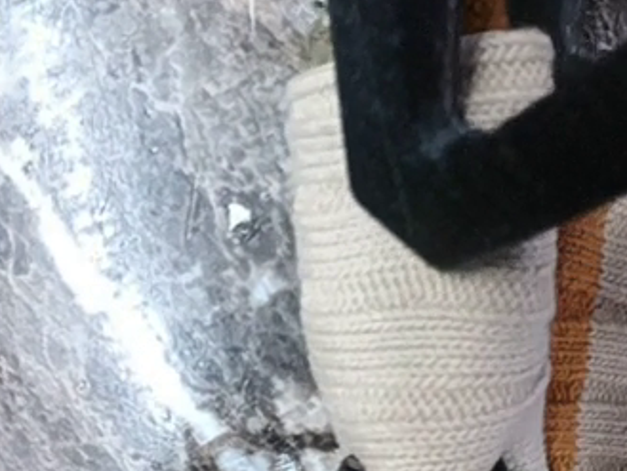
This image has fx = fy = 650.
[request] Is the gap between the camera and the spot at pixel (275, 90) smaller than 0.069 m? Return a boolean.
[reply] False
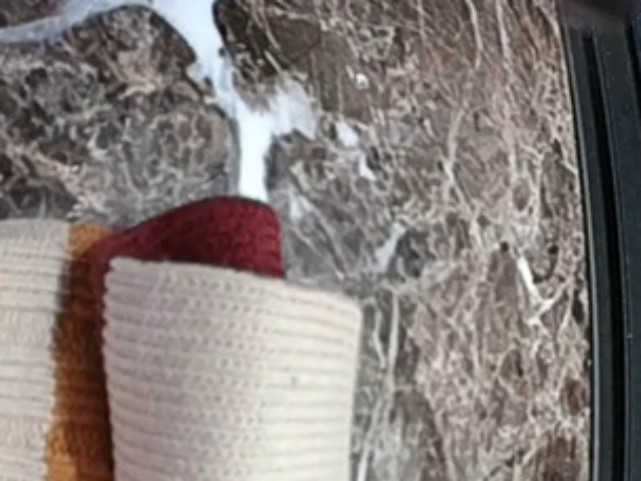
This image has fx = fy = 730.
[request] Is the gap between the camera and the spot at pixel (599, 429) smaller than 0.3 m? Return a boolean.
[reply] True
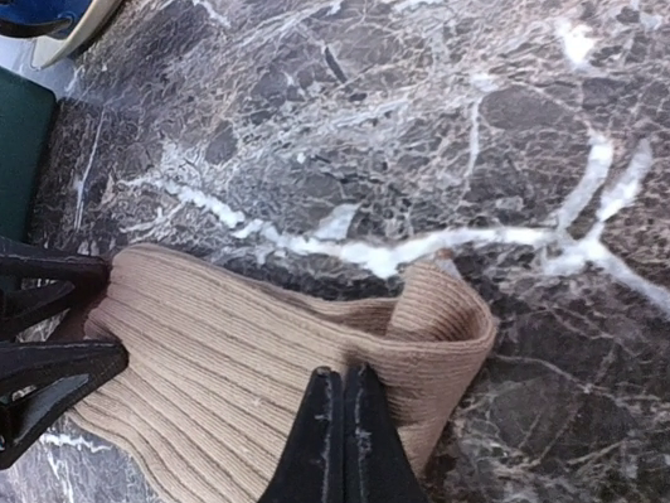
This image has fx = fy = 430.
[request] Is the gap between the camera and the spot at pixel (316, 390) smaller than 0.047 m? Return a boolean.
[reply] False
